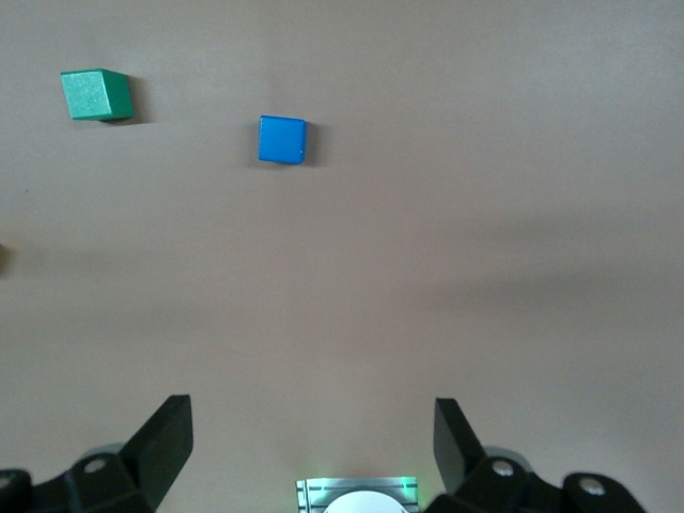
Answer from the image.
3 inches of clearance, enough for the blue block at column 281, row 134?
=> yes
Camera distance of the blue block at column 281, row 134 in inches?
=> Maybe 18.1 inches.
